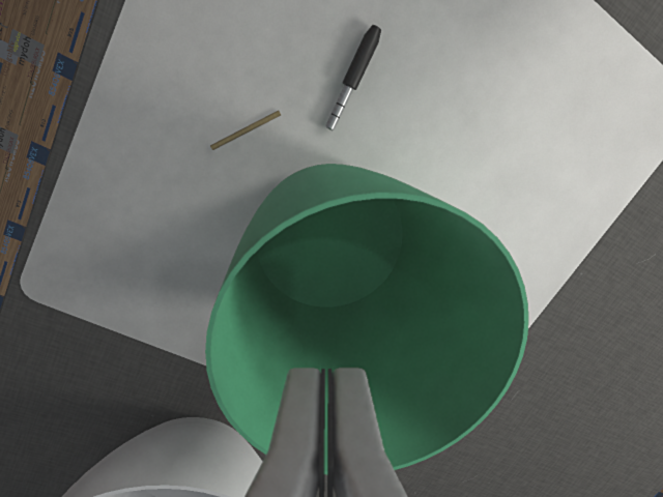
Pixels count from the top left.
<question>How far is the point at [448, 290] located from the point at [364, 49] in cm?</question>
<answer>approximately 15.8 cm</answer>
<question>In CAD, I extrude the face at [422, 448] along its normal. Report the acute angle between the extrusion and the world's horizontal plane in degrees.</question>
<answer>approximately 0 deg</answer>
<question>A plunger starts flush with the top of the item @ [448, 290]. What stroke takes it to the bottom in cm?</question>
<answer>approximately 14.2 cm</answer>
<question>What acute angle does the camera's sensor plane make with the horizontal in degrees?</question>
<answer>approximately 21 deg</answer>
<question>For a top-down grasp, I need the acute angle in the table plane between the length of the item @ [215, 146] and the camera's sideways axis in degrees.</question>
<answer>approximately 26 deg</answer>
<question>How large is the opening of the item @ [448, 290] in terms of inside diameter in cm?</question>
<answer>approximately 12.3 cm</answer>
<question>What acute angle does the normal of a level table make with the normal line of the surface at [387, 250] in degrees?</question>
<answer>approximately 0 deg</answer>
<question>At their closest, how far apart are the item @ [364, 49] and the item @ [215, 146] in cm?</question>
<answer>approximately 3.0 cm</answer>
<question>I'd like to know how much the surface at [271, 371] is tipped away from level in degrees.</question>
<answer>approximately 89 deg</answer>
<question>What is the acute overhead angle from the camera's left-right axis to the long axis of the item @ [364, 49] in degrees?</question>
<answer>approximately 63 deg</answer>
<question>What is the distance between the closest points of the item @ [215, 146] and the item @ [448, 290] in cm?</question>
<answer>approximately 3.7 cm</answer>
